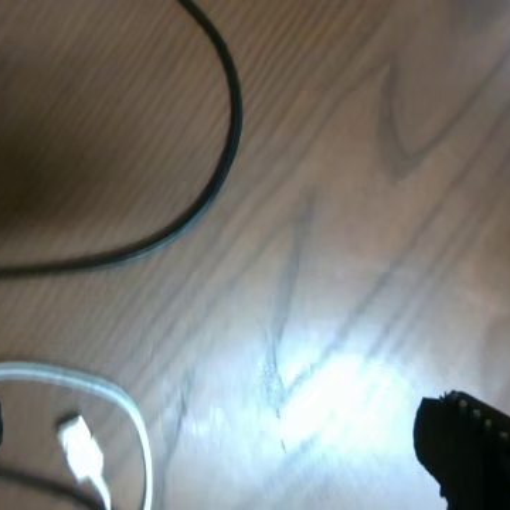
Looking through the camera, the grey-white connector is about 217 mm away.
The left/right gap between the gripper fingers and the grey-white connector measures 64 mm to the left.
